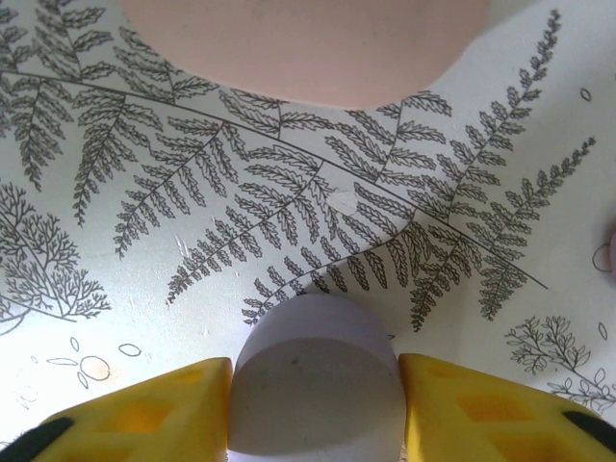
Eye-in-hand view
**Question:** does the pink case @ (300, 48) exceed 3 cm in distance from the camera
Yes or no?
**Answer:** Yes.

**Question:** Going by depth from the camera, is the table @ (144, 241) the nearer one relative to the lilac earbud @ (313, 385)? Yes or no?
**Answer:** No.

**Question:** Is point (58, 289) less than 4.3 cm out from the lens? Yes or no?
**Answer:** No.

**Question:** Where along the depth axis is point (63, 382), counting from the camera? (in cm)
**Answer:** 11.4 cm.

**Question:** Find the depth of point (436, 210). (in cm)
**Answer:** 9.1 cm.

